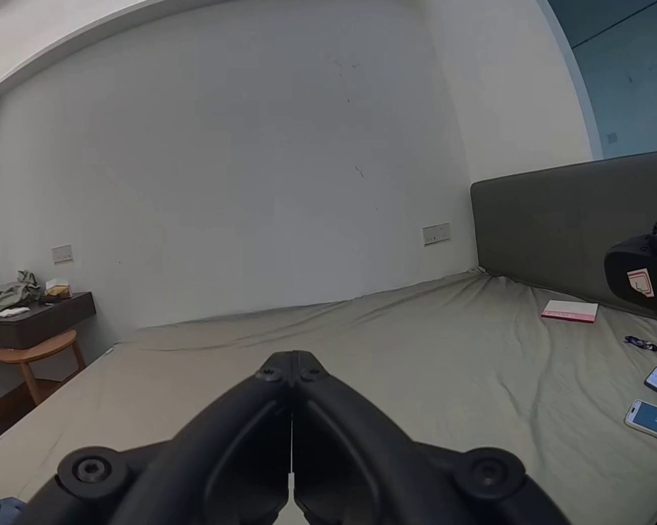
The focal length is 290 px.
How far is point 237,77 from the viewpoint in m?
1.243

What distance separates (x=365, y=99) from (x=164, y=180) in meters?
1.165

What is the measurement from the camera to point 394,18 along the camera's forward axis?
131.8 centimetres

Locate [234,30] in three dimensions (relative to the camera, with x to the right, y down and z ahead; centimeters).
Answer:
(-49.7, -130.8, 118.8)

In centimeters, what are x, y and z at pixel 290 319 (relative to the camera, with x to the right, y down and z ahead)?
(-17.2, 26.6, 130.5)

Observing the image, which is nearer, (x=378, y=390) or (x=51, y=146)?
(x=378, y=390)

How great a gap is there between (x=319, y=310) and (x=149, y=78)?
159.8 cm

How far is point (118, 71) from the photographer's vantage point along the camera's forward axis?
110.3cm

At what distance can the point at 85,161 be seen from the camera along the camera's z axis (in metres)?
1.161

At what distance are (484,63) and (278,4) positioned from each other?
1218 millimetres

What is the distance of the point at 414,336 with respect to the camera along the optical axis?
3.193 ft

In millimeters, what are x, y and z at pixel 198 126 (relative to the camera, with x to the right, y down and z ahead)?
(-662, -699, 1256)

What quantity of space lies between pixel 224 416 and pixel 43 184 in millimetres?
2092

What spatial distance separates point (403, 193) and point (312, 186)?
0.493m

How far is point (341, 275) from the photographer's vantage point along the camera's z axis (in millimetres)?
1488

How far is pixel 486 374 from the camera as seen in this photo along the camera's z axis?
0.665 metres

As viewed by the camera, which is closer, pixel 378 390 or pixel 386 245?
pixel 378 390

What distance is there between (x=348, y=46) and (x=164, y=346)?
183.4 cm

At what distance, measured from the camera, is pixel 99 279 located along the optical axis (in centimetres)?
128.2

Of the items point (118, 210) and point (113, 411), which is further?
point (118, 210)

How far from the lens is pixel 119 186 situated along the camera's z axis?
1229mm
